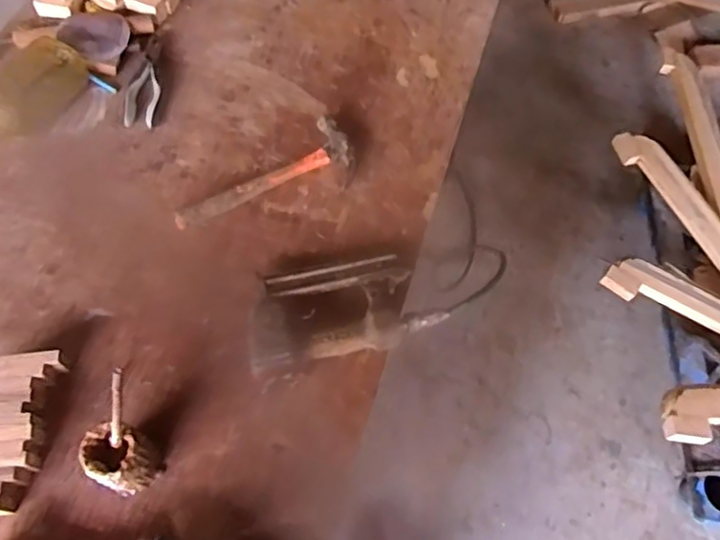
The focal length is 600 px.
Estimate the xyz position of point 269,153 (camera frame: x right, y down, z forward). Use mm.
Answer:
(-147, -189, 975)

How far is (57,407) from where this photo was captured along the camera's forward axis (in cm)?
77.4

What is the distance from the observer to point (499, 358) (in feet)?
5.216

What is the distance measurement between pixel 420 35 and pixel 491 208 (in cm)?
78.9

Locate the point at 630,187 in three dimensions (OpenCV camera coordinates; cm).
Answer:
(82.3, -25.0, 183.3)

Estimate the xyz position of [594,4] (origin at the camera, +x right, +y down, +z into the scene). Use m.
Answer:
(0.850, -0.965, 2.180)

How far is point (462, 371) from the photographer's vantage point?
1.563 meters

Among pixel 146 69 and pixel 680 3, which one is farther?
pixel 680 3

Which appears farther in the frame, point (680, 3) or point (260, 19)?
point (680, 3)

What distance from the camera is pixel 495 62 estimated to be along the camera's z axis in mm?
1962

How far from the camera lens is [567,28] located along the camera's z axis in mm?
2116

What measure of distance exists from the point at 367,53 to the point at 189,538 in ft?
2.775

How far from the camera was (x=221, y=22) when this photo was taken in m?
1.099

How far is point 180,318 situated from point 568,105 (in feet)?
5.136

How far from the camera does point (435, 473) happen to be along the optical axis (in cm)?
147.5

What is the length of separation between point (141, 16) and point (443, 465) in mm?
1179

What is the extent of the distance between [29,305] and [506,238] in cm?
127.9

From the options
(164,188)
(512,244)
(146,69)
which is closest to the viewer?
(164,188)

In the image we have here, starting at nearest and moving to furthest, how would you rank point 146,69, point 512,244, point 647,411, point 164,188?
1. point 164,188
2. point 146,69
3. point 647,411
4. point 512,244

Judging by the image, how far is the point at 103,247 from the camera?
0.894 metres

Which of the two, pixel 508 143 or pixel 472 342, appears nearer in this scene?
pixel 472 342

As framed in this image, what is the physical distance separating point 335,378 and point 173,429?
0.705ft

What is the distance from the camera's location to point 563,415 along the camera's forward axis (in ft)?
4.997
